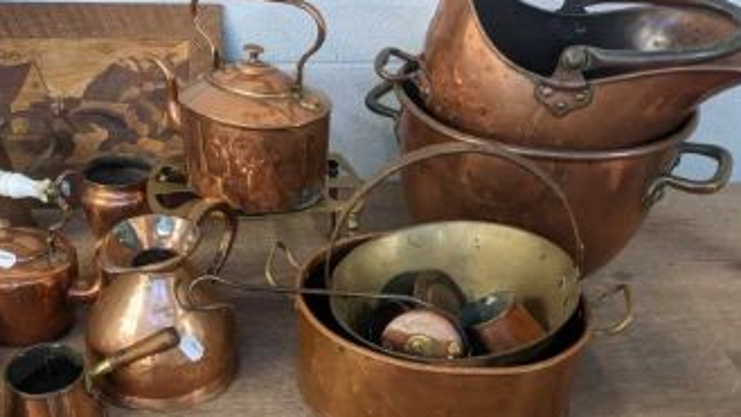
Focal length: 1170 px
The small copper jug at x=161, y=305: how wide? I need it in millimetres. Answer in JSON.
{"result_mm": 150}
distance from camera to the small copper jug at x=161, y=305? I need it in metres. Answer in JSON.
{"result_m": 1.219}
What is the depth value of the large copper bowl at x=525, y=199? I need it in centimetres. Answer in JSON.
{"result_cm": 128.9}
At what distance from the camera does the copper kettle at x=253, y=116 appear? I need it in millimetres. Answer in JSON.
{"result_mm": 1363}
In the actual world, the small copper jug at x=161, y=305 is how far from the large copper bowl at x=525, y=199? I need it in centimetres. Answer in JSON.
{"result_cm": 41.9}
